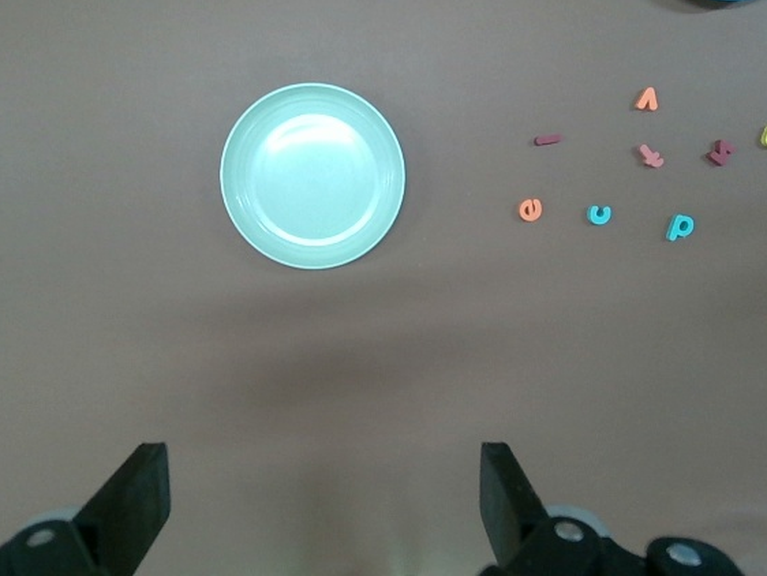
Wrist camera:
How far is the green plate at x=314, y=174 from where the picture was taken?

58.7 centimeters

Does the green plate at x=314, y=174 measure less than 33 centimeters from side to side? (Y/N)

Y

